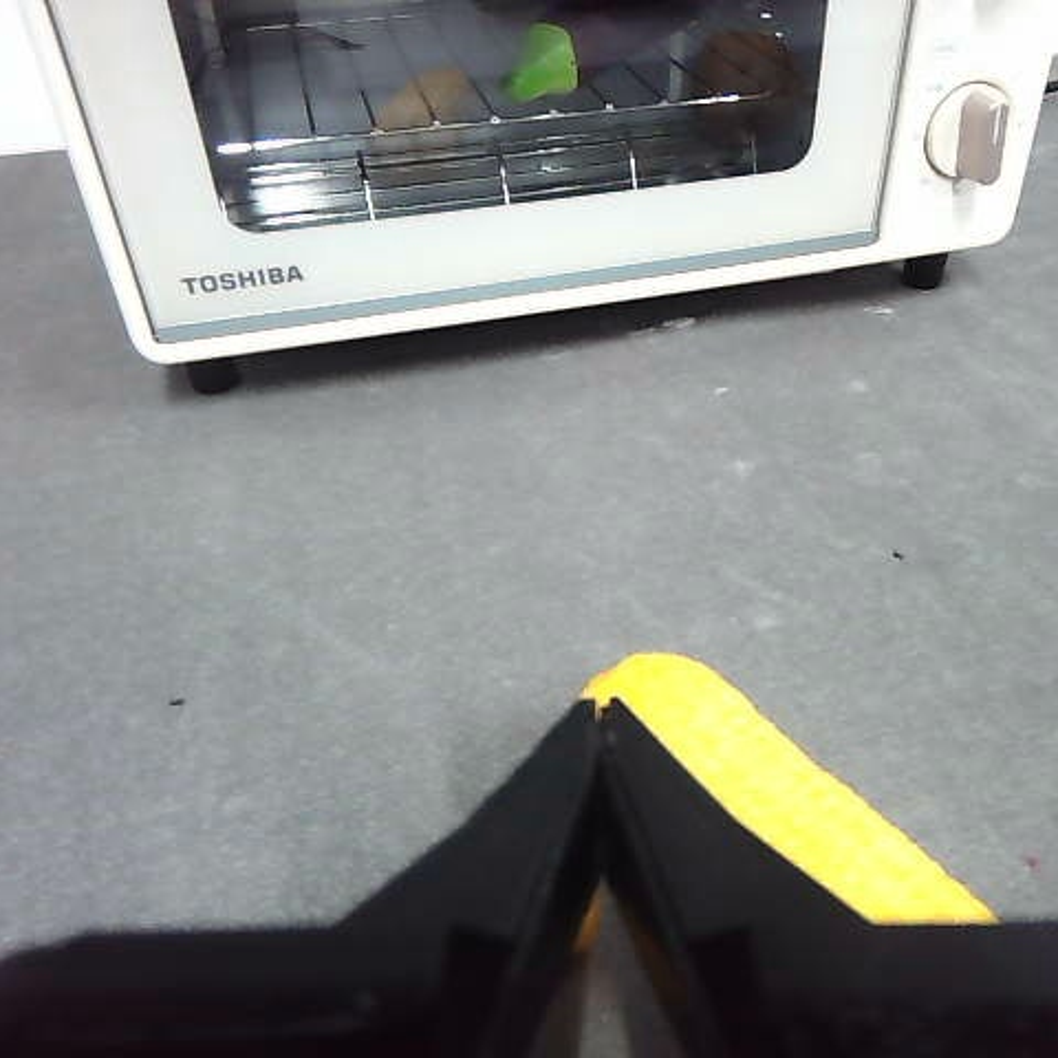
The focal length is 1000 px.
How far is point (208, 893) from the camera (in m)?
0.230
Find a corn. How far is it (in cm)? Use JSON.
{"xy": [781, 792], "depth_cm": 18.3}
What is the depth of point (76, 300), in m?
0.471
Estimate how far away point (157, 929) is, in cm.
22.3
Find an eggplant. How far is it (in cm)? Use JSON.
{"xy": [541, 62], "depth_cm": 35.1}
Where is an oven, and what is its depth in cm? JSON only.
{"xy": [536, 230], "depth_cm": 38.3}
